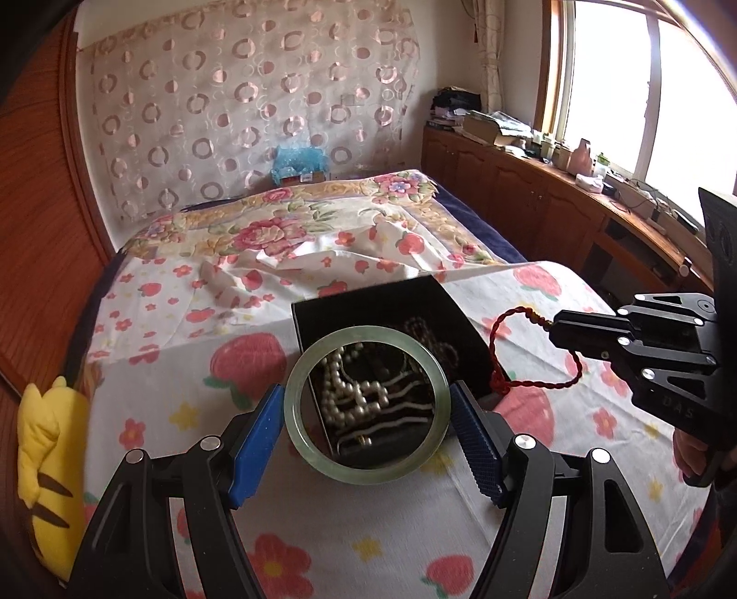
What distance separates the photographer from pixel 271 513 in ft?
0.499

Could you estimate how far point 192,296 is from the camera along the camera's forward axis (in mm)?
688

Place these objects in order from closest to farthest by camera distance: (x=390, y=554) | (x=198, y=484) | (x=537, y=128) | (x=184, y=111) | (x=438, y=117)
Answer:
(x=198, y=484) → (x=390, y=554) → (x=184, y=111) → (x=537, y=128) → (x=438, y=117)

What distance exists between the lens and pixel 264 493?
163mm

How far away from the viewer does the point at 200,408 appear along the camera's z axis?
20.5cm

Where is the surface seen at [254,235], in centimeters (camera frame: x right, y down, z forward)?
(-41.0, -28.4, 94.1)

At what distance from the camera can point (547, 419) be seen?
0.205m

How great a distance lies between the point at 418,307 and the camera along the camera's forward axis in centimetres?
26.2

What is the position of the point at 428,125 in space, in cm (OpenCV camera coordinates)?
(46.5, -145.6, 180.5)

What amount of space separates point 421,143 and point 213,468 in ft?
7.699

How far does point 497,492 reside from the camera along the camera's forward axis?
6.1 centimetres

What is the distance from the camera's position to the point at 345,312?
24.2 centimetres

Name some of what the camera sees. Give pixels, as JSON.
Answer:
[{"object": "yellow plush toy", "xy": [51, 466]}]

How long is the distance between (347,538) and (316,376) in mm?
131

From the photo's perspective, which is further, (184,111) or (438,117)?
(438,117)

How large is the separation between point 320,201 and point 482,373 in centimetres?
110.1

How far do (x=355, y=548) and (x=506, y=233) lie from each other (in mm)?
1690

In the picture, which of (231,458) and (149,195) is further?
(149,195)
